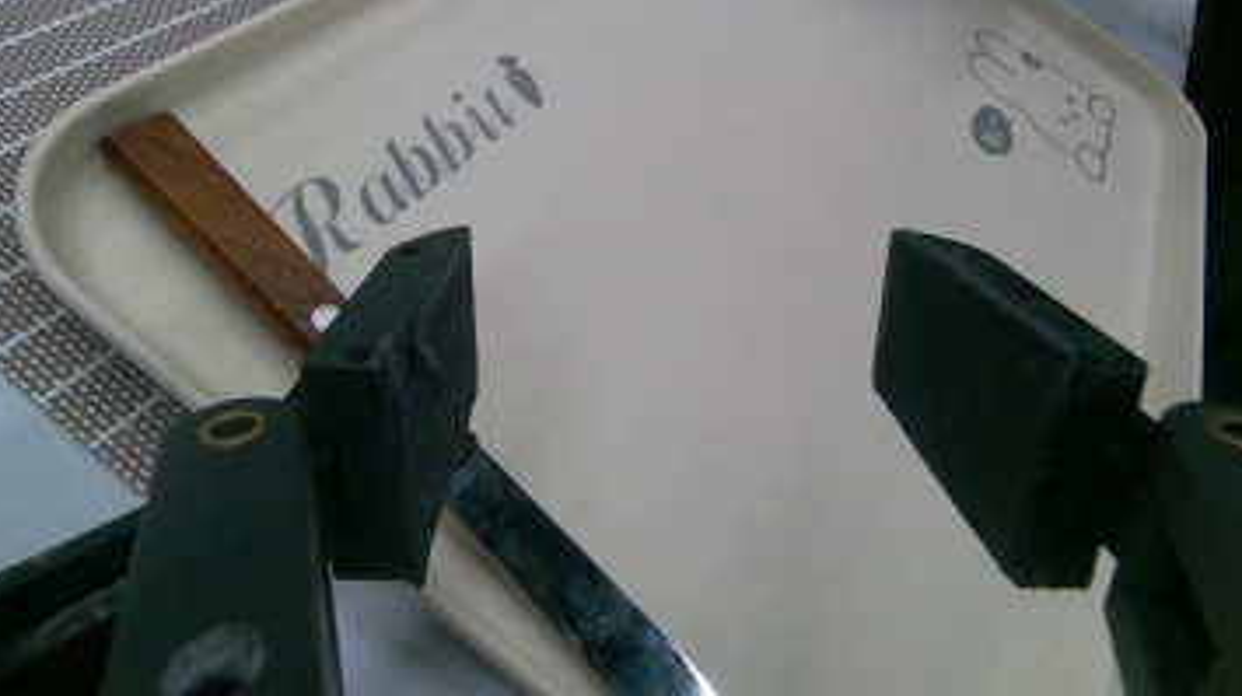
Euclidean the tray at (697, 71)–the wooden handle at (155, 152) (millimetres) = 162
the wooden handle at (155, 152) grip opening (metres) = 0.014
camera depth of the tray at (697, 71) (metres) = 0.251
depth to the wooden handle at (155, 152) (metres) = 0.156
